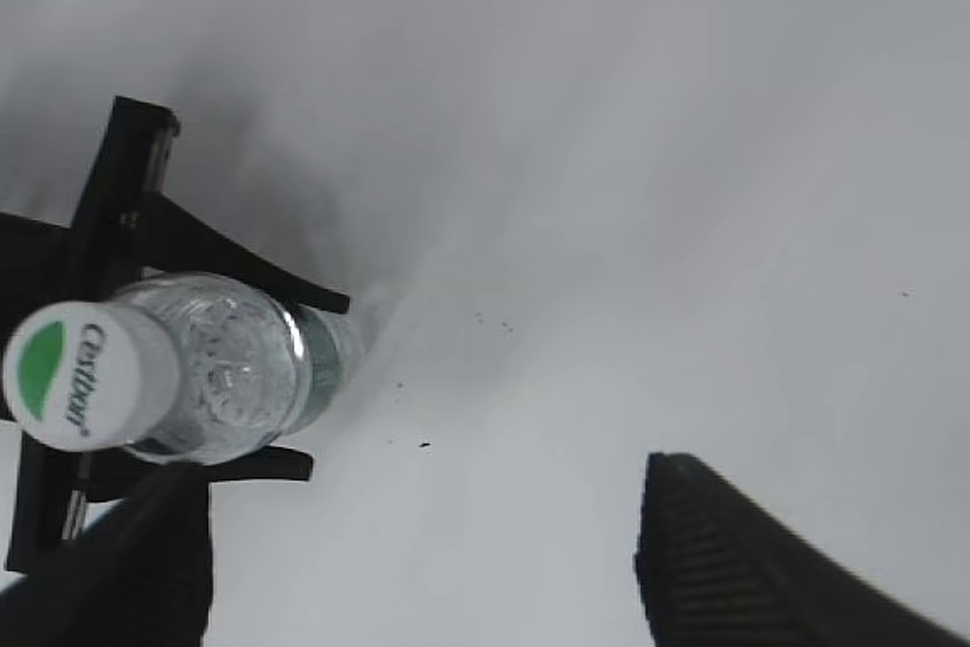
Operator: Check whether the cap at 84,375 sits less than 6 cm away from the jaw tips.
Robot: no
